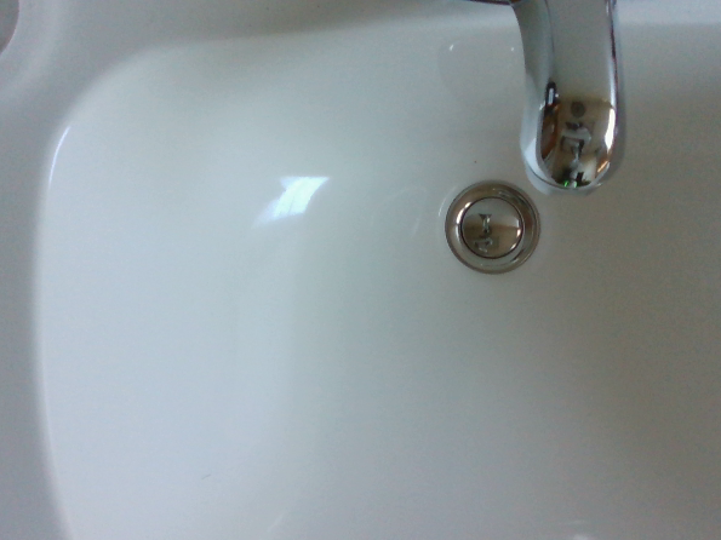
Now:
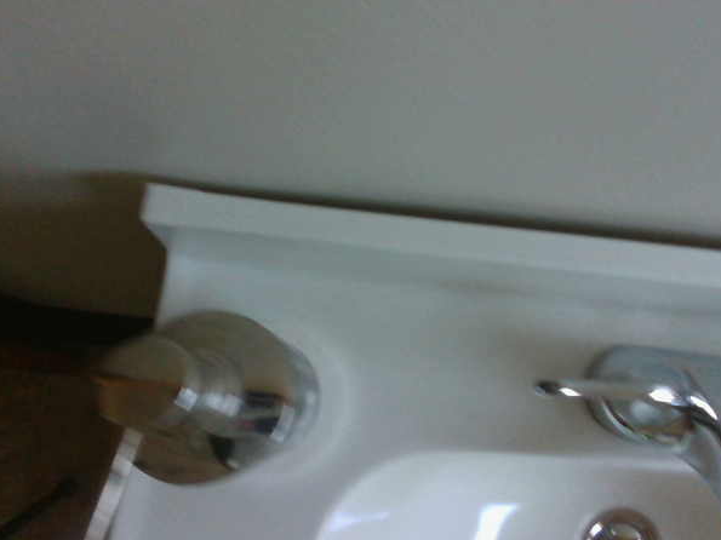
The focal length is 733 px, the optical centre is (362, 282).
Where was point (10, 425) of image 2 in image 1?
out of view
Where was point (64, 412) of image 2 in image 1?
out of view
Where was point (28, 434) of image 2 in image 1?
out of view
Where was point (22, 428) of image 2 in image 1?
out of view
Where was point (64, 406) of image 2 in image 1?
out of view
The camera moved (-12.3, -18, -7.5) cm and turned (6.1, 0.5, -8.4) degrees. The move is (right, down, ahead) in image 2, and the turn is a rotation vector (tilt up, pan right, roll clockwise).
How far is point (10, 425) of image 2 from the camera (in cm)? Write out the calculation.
Same point in image 1: out of view, so can't triangulate
Depth ≈ 112.7 cm
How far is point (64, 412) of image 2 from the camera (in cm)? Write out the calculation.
Same point in image 1: out of view, so can't triangulate
Depth ≈ 113.0 cm
